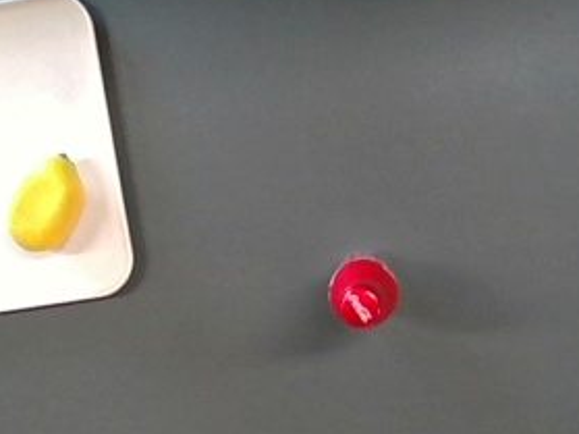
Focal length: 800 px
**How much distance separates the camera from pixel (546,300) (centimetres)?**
66.8 cm

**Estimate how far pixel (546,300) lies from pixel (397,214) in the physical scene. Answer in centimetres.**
14.8 cm

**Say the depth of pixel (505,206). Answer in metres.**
0.670 m

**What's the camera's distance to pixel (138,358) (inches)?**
27.8 in

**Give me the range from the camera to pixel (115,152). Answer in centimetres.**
70.4 cm

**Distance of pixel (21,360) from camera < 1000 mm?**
yes

